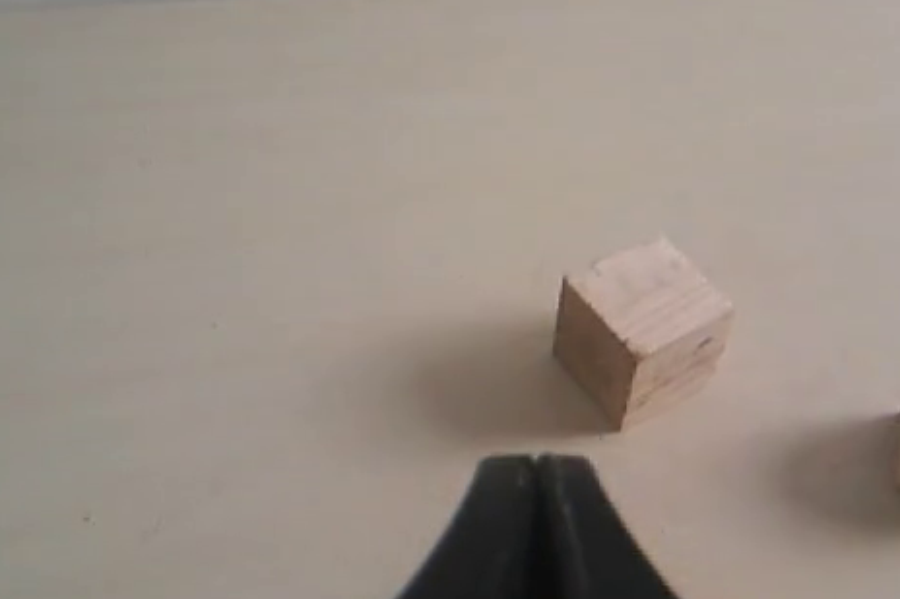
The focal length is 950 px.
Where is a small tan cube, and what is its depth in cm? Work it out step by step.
Pixel: (642, 326)
Endpoints: (577, 379), (700, 276)
Size in the image = √((700 − 577)² + (379 − 276)²) = 160 px
Actual size ≈ 6.5 cm
Depth = focal length × actual size / size in the image = 950 × 6.5 / 160 = 38.6 cm
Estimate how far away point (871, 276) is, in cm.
45.5
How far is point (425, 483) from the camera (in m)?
0.36
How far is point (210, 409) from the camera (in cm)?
37.8
